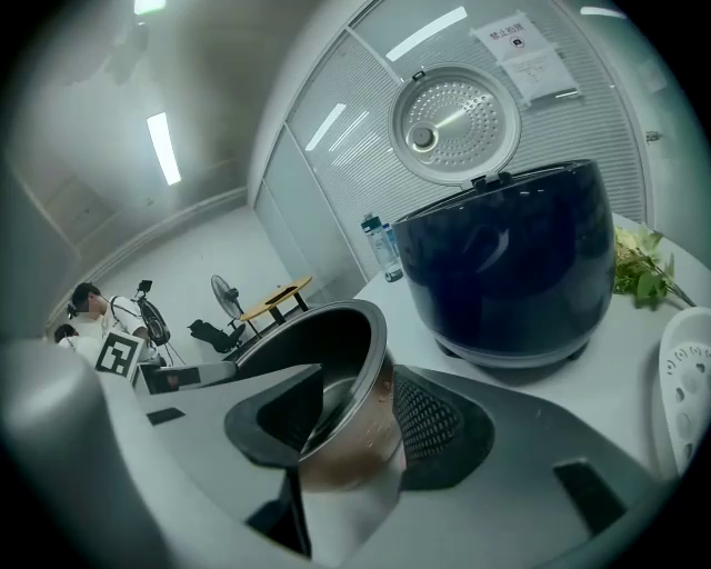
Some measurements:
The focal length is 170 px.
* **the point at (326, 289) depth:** 8.4 feet
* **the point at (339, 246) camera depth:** 5.9 feet
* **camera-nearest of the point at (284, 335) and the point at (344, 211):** the point at (284, 335)
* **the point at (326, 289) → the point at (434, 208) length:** 7.8 feet
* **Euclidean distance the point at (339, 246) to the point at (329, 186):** 2.1 feet
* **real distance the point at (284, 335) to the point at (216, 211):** 12.7 feet
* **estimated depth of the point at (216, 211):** 8.6 feet
